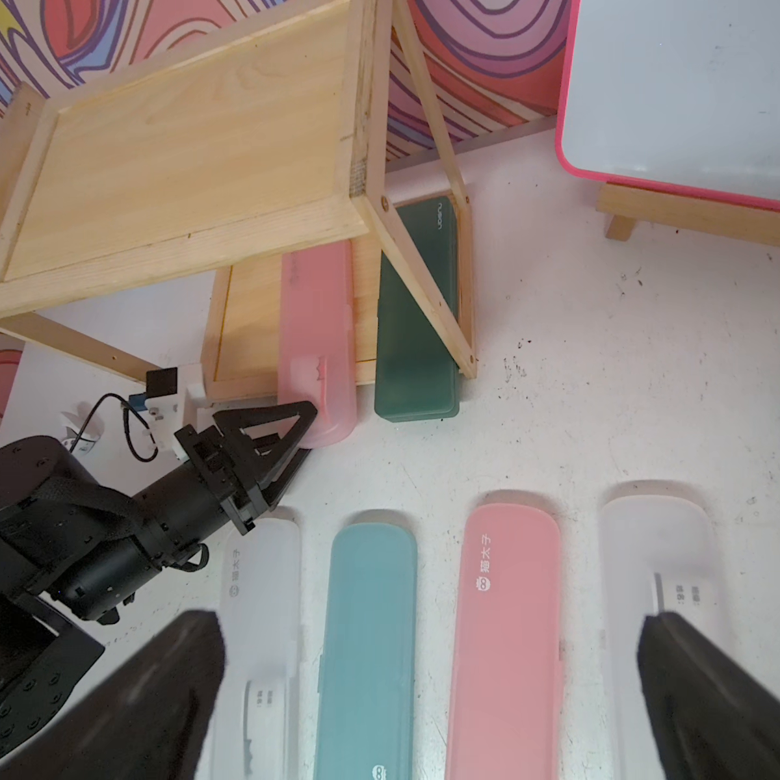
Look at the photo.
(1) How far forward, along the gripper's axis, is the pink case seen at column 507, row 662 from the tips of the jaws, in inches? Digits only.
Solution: 5.4
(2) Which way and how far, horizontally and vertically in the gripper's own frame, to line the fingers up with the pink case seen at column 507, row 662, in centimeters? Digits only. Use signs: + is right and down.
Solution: (+4.9, +21.6)
